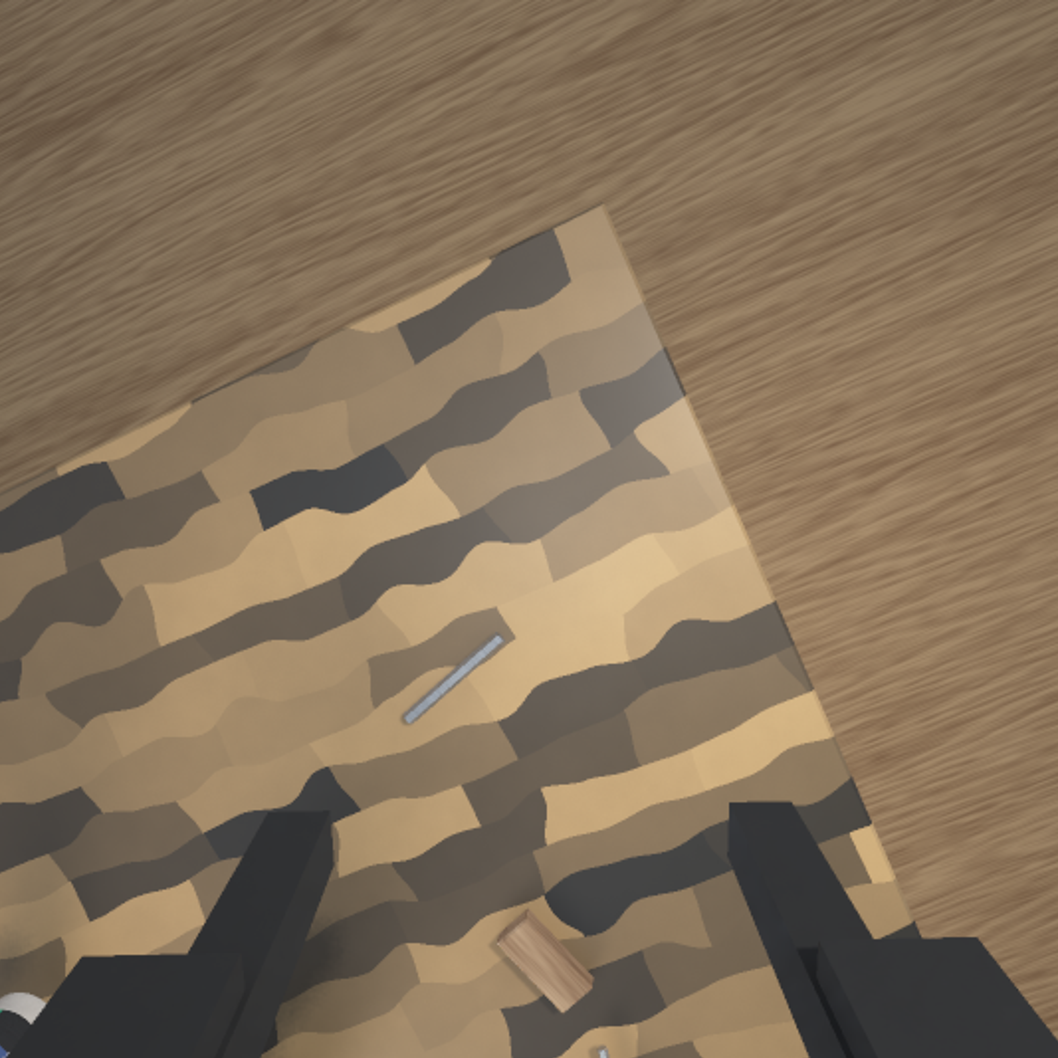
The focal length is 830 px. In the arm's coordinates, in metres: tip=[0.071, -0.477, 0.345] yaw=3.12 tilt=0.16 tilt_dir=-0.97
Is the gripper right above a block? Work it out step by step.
Block: pixel (545, 961)
Spot straight below the gripper: (576, 607)
Gap right in the image ≈ -0.017 m
Gap up in the image ≈ -0.184 m
Image right, in the arm's axes = (cos(yaw), sin(yaw)) = (cos(3.12), sin(3.12)) = (-1.000, 0.022)
Image up, in the arm's axes = (-sin(yaw), cos(yaw)) = (-0.022, -1.000)
Move = gap right × image right + gap up × image up = -0.017 × (-1.000, 0.022) + (-0.184) × (-0.022, -1.000) = (0.021, 0.184) m
Target = tip + move = (0.071, -0.477) + (0.021, 0.184) = (0.092, -0.293) m
Length of the move = √(0.021² + 0.184²) = 0.185 m
Lined up (within 0.02 m)? 0.185 ≥ 0.02, so no
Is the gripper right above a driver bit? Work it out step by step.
Driver bit: pixel (454, 678)
Spot straight below the gripper: (576, 607)
Gap right in the image ≈ -0.063 m
Gap up in the image ≈ -0.036 m
Image right, in the arm's axes = (cos(yaw), sin(yaw)) = (cos(3.12), sin(3.12)) = (-1.000, 0.022)
Image up, in the arm's axes = (-sin(yaw), cos(yaw)) = (-0.022, -1.000)
Move = gap right × image right + gap up × image up = -0.063 × (-1.000, 0.022) + (-0.036) × (-0.022, -1.000) = (0.064, 0.035) m
Target = tip + move = (0.071, -0.477) + (0.064, 0.035) = (0.135, -0.442) m
Length of the move = √(0.064² + 0.035²) = 0.073 m
Lined up (within 0.02 m)? 0.073 ≥ 0.02, so no
